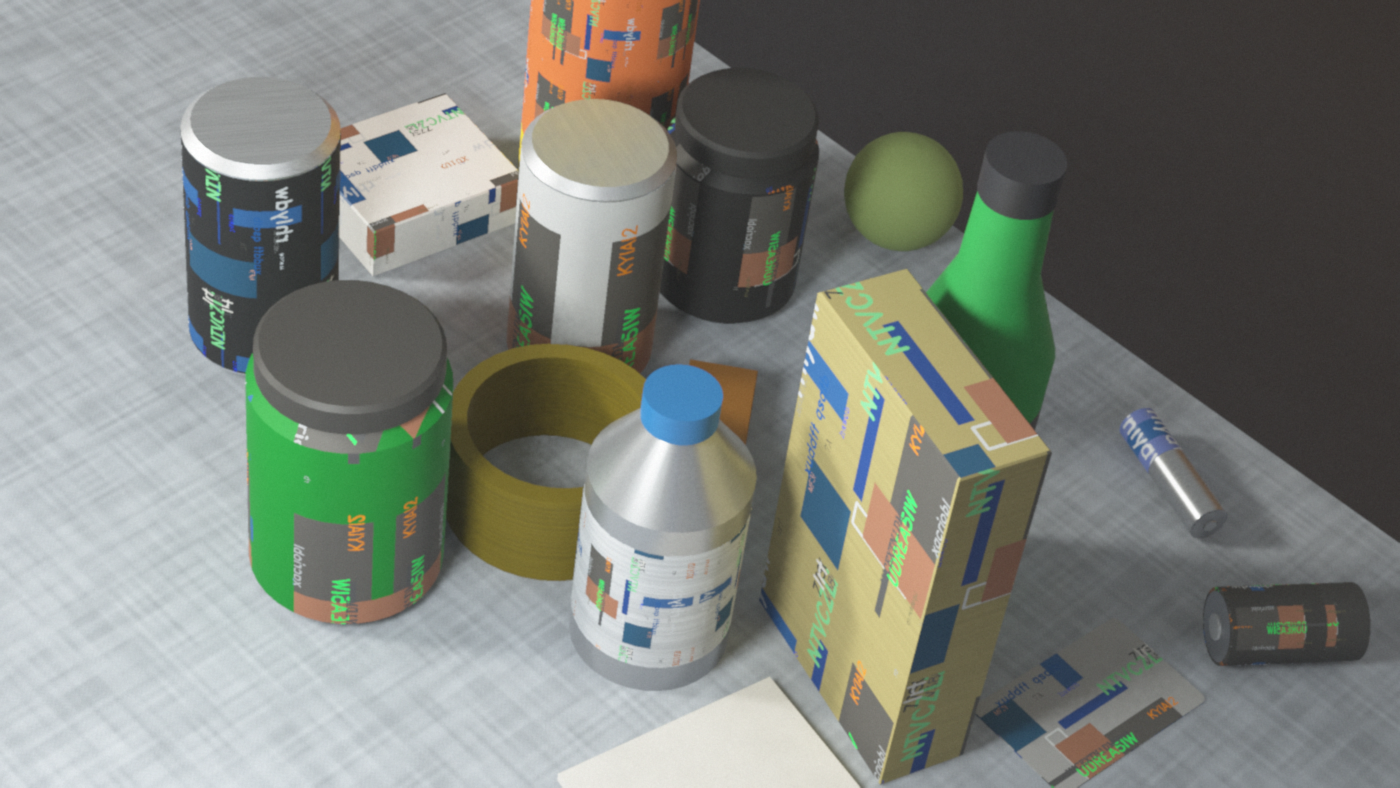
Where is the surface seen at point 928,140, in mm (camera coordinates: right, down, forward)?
(108, -120, 1231)

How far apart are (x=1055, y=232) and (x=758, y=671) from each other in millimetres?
1250

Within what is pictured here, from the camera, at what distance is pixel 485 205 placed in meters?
1.216

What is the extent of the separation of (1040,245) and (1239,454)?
262mm

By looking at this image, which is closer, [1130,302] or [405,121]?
[405,121]

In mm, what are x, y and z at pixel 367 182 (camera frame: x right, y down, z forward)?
(-154, -98, 1206)

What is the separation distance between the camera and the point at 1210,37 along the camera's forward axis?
97.65 inches

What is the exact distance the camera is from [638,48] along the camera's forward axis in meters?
1.154

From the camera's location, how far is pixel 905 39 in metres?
2.425

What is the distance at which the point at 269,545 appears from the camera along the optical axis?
3.382 ft

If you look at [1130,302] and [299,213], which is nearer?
[299,213]

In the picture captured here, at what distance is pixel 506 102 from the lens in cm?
130.3

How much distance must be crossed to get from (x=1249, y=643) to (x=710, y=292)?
0.953 feet

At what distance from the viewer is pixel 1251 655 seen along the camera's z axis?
1.073 m

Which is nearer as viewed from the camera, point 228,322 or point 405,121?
point 228,322

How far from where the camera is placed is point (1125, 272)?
7.295 feet

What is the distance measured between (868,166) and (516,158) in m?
0.176
